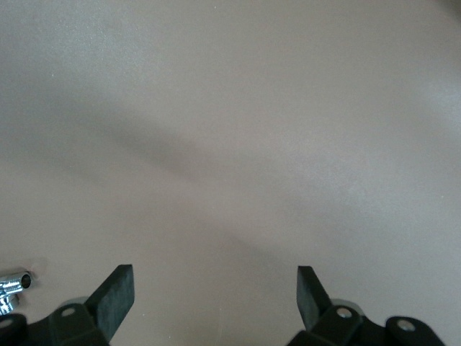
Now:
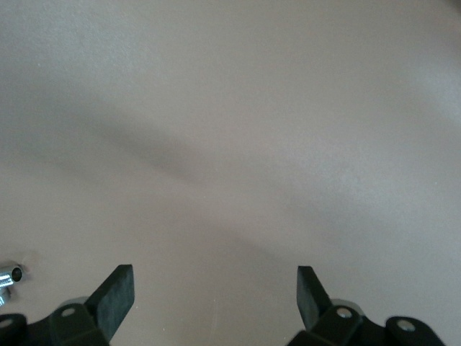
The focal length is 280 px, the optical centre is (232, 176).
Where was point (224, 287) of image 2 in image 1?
[230, 296]
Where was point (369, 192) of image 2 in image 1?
[376, 205]
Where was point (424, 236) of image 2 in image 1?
[429, 248]
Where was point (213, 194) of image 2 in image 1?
[222, 204]
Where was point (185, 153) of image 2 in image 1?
[195, 164]
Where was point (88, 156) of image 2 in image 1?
[99, 166]
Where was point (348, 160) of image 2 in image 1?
[356, 173]
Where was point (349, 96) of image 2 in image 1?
[359, 110]
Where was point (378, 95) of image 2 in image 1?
[387, 109]
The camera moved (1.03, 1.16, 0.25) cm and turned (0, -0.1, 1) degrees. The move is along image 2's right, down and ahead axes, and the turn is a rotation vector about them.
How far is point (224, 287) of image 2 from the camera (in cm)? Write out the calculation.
In image 1: (230, 296)
Lens distortion: small
Without the rotation = (230, 296) rotated by (0, 0.1, -1) degrees = (233, 296)
Disparity in x = 233 − 224 = 9 px, too small to triangulate
Estimated depth ≈ 31.7 cm
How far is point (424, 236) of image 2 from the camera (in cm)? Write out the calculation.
In image 1: (429, 248)
Lens distortion: small
Without the rotation = (429, 248) rotated by (0, 0.1, -1) degrees = (431, 245)
Disparity in y = 245 − 236 = 9 px, too small to triangulate
Estimated depth ≈ 32.3 cm
